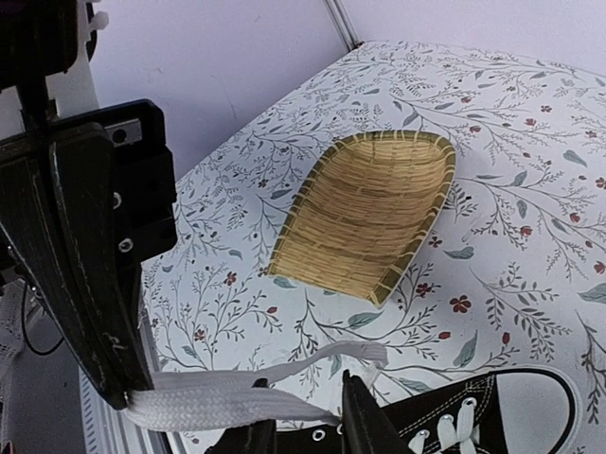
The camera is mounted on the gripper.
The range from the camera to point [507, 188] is 10.9 inches.
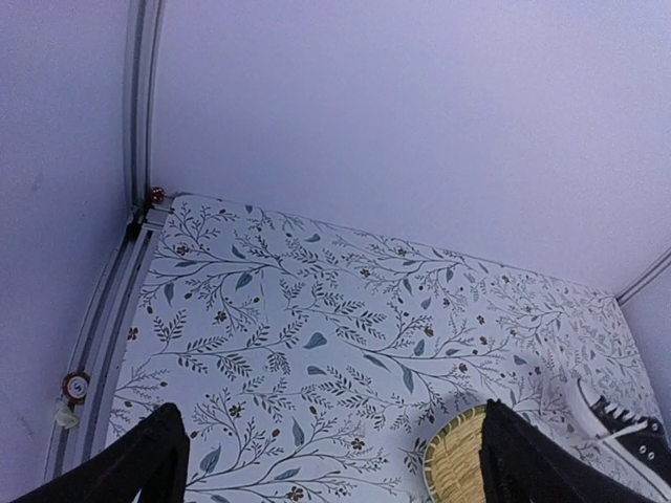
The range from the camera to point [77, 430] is 11.1 inches.
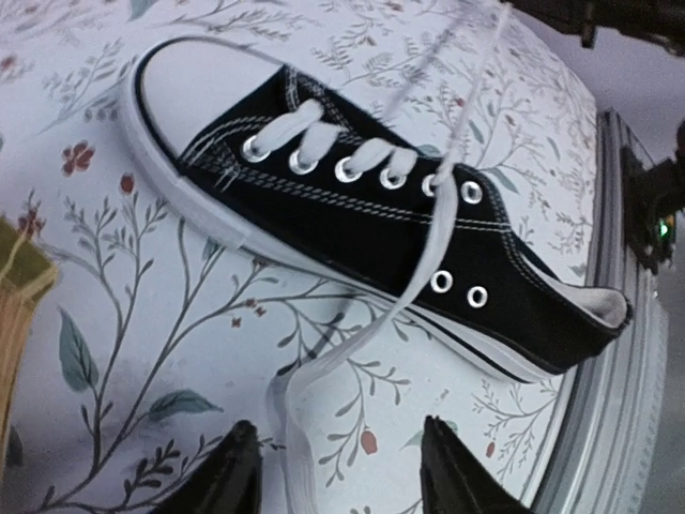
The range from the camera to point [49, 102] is 5.1 inches.
